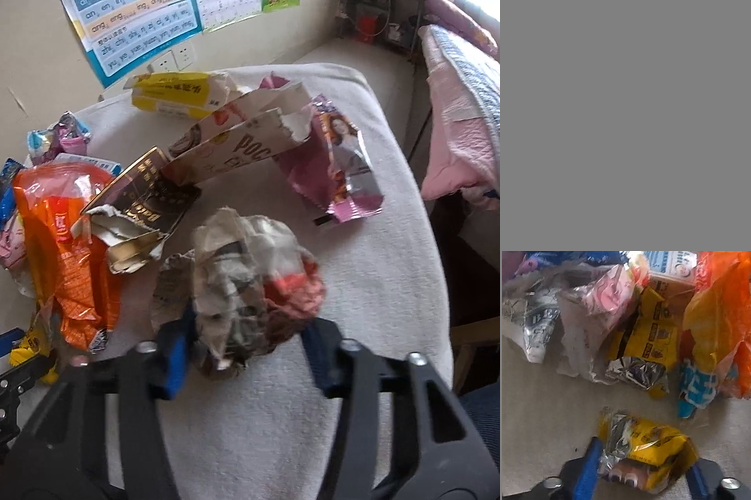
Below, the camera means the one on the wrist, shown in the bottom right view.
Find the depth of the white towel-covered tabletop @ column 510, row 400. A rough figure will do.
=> roughly 6 in
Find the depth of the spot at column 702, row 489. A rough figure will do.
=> roughly 3 in
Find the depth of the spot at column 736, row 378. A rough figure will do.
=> roughly 5 in
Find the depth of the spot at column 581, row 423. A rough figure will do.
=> roughly 5 in
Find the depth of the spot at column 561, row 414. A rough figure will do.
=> roughly 5 in
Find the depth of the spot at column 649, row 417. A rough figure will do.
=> roughly 6 in
